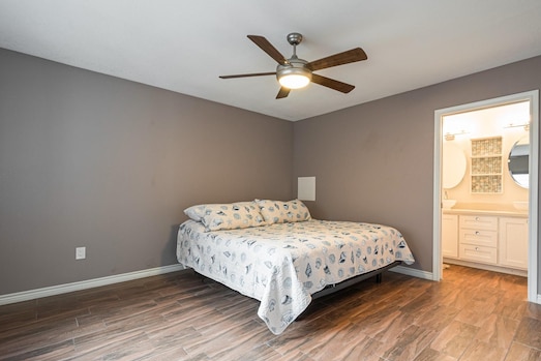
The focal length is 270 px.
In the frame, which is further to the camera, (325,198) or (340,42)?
(325,198)

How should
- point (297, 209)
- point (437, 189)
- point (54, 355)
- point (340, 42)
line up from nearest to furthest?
point (54, 355), point (340, 42), point (437, 189), point (297, 209)

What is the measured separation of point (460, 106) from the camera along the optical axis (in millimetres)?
3116

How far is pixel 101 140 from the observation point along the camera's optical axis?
3327 mm

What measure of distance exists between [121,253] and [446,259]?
4614 millimetres

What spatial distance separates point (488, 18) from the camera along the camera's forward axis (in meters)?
2.05

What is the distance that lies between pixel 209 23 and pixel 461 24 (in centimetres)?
204

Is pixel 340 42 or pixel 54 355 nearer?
pixel 54 355

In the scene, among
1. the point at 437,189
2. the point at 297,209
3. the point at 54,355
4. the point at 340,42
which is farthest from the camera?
the point at 297,209

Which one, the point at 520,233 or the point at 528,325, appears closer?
the point at 528,325

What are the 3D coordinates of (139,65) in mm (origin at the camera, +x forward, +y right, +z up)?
(3143, -1416, 1246)

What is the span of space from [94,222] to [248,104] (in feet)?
8.59

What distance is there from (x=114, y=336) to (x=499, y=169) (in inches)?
208

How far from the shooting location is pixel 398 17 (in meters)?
2.10

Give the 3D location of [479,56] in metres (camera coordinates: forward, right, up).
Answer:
(2.63, 2.10, 1.24)

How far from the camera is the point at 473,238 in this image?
12.3ft

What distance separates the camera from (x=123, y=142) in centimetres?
347

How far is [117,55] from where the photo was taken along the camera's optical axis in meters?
2.93

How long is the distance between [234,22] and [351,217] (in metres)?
3.18

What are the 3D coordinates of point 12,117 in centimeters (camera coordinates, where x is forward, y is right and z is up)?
(288, -249, 61)

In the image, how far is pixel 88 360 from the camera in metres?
1.85

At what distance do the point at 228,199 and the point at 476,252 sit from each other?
12.3 feet

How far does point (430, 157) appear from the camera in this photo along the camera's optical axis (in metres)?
3.36
